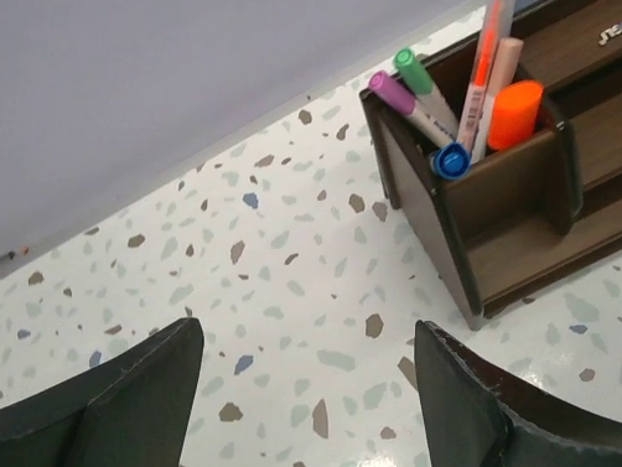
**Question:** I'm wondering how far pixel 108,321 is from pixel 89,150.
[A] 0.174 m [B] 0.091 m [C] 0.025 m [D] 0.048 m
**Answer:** A

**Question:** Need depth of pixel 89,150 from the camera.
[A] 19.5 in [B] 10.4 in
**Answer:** A

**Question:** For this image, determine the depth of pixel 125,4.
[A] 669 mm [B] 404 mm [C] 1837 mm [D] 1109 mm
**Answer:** B

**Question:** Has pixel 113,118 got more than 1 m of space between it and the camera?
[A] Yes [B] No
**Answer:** B

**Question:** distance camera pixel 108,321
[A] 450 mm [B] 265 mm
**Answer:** A

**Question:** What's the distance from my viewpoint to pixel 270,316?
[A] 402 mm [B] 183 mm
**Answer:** A

